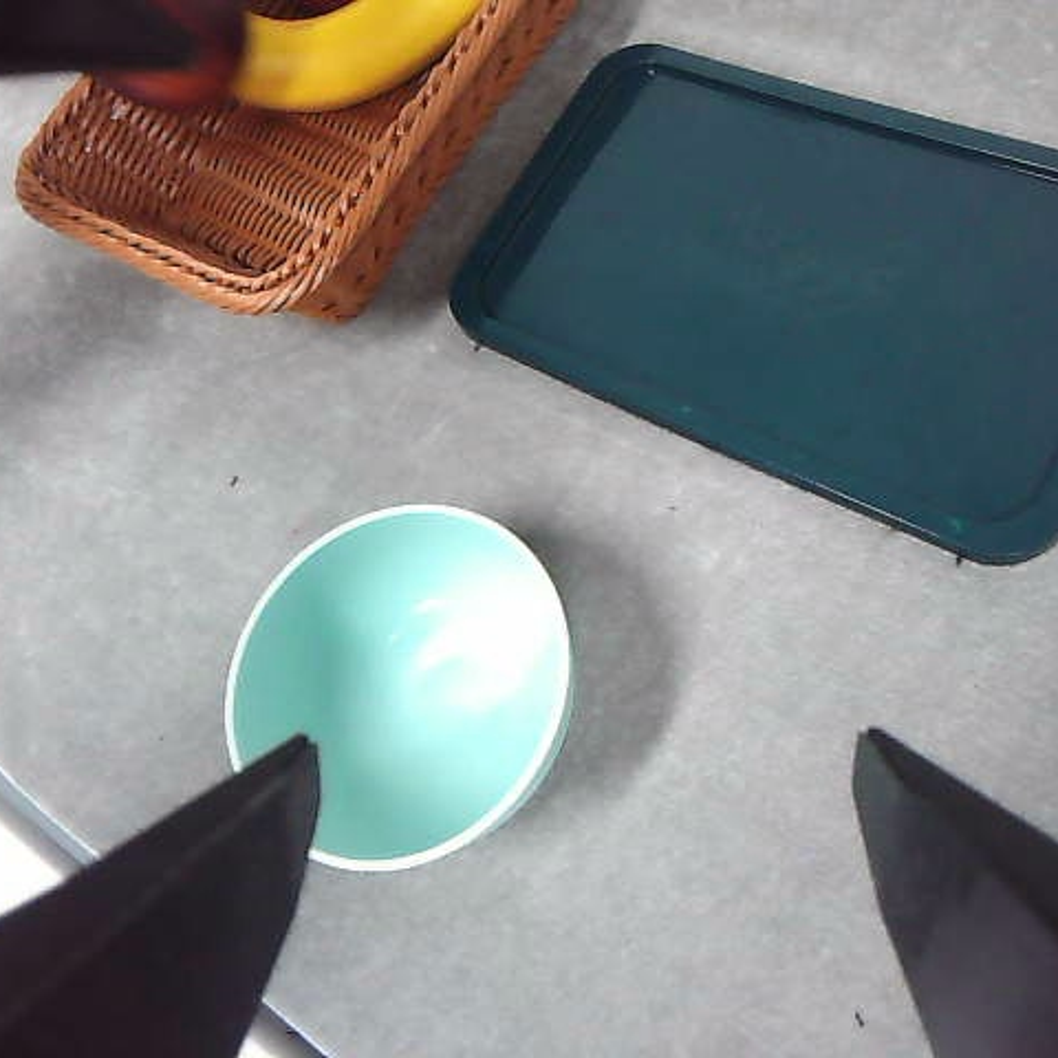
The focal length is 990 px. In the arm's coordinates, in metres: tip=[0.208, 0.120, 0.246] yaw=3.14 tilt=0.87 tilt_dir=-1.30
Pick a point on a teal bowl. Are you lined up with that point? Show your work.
Teal bowl: at (402, 684)
Where the gripper would land if lowered straight down: (797, 918)
Error right in the picture ≈ -0.141 m
Error up in the picture ≈ 0.085 m
Picture right, in the arm's axes = (cos(yaw), sin(yaw)) = (cos(3.14), sin(3.14)) = (-1.000, 0.002)
Picture up, in the arm's axes = (-sin(yaw), cos(yaw)) = (-0.002, -1.000)
Move = error right × picture right + error up × picture up = -0.141 × (-1.000, 0.002) + 0.085 × (-0.002, -1.000) = (0.141, -0.085) m
Goal = tip + move = (0.208, 0.120) + (0.141, -0.085) = (0.349, 0.035) m
Length of the move = √(0.141² + (-0.085)²) = 0.165 m
Lined up (within 0.02 m)? 0.165 ≥ 0.02, so no
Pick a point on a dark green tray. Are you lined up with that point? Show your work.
Dark green tray: at (834, 287)
Where the gripper would land if lowered straight down: (797, 918)
Error right in the picture ≈ 0.036 m
Error up in the picture ≈ 0.228 m
Picture right, in the arm's axes = (cos(yaw), sin(yaw)) = (cos(3.14), sin(3.14)) = (-1.000, 0.002)
Picture up, in the arm's axes = (-sin(yaw), cos(yaw)) = (-0.002, -1.000)
Move = error right × picture right + error up × picture up = 0.036 × (-1.000, 0.002) + 0.228 × (-0.002, -1.000) = (-0.036, -0.228) m
Goal = tip + move = (0.208, 0.120) + (-0.036, -0.228) = (0.172, -0.108) m
Length of the move = √((-0.036)² + (-0.228)²) = 0.231 m
Lined up (within 0.02 m)? 0.231 ≥ 0.02, so no
